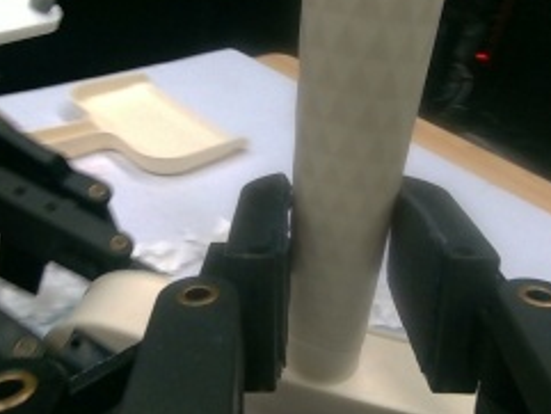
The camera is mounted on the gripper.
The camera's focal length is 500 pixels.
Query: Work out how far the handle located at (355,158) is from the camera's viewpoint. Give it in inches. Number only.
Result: 3.3
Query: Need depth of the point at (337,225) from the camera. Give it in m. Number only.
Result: 0.091
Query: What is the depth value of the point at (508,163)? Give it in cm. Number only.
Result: 54.7
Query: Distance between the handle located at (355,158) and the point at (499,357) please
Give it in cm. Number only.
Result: 3.8
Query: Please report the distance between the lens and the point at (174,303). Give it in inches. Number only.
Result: 2.8
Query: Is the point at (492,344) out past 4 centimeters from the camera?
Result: Yes
